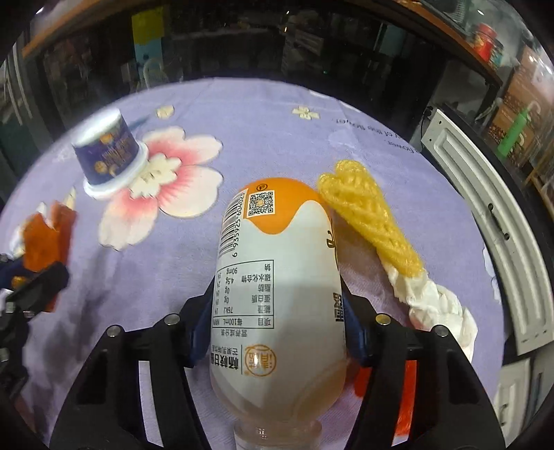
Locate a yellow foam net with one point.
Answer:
(366, 217)

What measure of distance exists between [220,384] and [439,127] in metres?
0.772

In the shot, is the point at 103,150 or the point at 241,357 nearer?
the point at 241,357

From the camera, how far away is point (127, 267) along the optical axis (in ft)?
0.424

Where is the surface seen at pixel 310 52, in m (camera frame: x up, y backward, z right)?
(1.334, -1.249, 0.261)

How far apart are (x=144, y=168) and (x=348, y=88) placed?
142.5 cm

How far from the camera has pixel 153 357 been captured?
52 mm

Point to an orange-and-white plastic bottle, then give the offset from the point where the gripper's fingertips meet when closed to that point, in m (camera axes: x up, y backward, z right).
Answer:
(277, 260), offset (0.023, 0.050, -0.001)

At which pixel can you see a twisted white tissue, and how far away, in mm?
(432, 301), 105 mm

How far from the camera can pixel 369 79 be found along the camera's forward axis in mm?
1029

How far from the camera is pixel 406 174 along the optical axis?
0.705 feet

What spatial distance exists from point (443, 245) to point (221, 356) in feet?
0.695

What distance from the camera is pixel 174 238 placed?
0.484 ft

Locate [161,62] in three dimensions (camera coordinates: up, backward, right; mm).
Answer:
(532, -469, -379)

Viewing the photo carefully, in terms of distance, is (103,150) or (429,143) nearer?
(103,150)

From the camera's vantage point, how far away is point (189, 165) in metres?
0.192

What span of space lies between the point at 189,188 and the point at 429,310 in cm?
20.8

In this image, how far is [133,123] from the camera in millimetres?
236

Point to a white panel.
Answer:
(460, 180)

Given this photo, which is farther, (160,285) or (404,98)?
(404,98)

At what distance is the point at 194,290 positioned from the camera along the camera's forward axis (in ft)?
0.421
